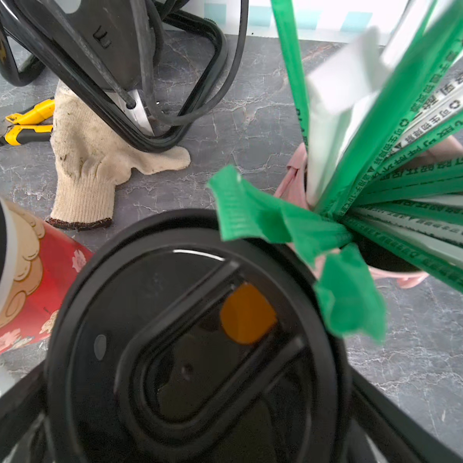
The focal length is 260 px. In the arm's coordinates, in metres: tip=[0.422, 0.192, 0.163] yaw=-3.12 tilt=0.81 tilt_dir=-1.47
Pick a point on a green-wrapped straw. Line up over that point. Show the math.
Green-wrapped straw: at (394, 185)
Where the gripper would land: (209, 343)
Gap right in the image ≈ 0.124 m
Gap up in the image ≈ 0.095 m
Image right, in the arm's axes = (cos(yaw), sin(yaw)) = (cos(-3.12), sin(-3.12)) = (-1.000, -0.022)
Image up, in the arm's axes = (-sin(yaw), cos(yaw)) = (0.022, -1.000)
Move = gap right × image right + gap up × image up = 0.124 × (-1.000, -0.022) + 0.095 × (0.022, -1.000) = (-0.122, -0.098) m
New position = tip + move = (0.422, 0.192) + (-0.122, -0.098) = (0.300, 0.094) m
Distance to move = √((-0.122)² + (-0.098)²) = 0.156 m
Lined up before moving (within 0.02 m)? 0.156 ≥ 0.02, so no
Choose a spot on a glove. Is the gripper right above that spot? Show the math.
Glove: at (95, 158)
Where the gripper would land: (209, 343)
Gap right in the image ≈ -0.123 m
Gap up in the image ≈ 0.176 m
Image right, in the arm's axes = (cos(yaw), sin(yaw)) = (cos(-3.12), sin(-3.12)) = (-1.000, -0.022)
Image up, in the arm's axes = (-sin(yaw), cos(yaw)) = (0.022, -1.000)
Move = gap right × image right + gap up × image up = -0.123 × (-1.000, -0.022) + 0.176 × (0.022, -1.000) = (0.127, -0.173) m
New position = tip + move = (0.422, 0.192) + (0.127, -0.173) = (0.549, 0.019) m
Distance to move = √(0.127² + (-0.173)²) = 0.215 m
Lined up (within 0.02 m)? 0.215 ≥ 0.02, so no
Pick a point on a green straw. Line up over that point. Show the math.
Green straw: at (286, 26)
Where the gripper would land: (209, 343)
Gap right in the image ≈ 0.040 m
Gap up in the image ≈ 0.126 m
Image right, in the arm's axes = (cos(yaw), sin(yaw)) = (cos(-3.12), sin(-3.12)) = (-1.000, -0.022)
Image up, in the arm's axes = (-sin(yaw), cos(yaw)) = (0.022, -1.000)
Move = gap right × image right + gap up × image up = 0.040 × (-1.000, -0.022) + 0.126 × (0.022, -1.000) = (-0.037, -0.127) m
New position = tip + move = (0.422, 0.192) + (-0.037, -0.127) = (0.385, 0.065) m
Distance to move = √((-0.037)² + (-0.127)²) = 0.132 m
Lined up before moving (within 0.02 m)? 0.132 ≥ 0.02, so no
